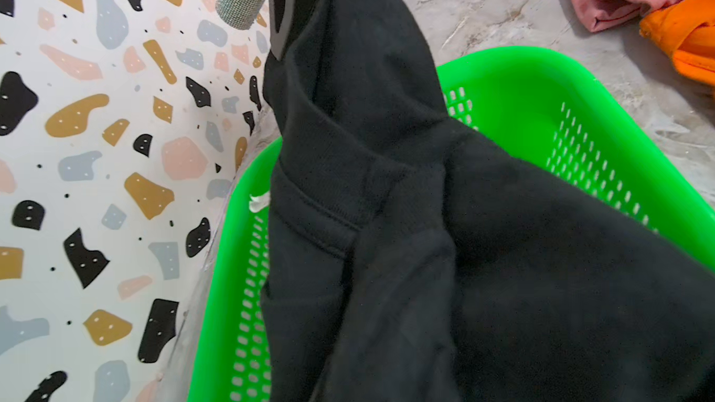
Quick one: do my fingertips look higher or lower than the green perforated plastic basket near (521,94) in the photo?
lower
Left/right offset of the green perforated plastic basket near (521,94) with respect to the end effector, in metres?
right: 0.106
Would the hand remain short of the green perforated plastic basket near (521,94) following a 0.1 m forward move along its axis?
yes
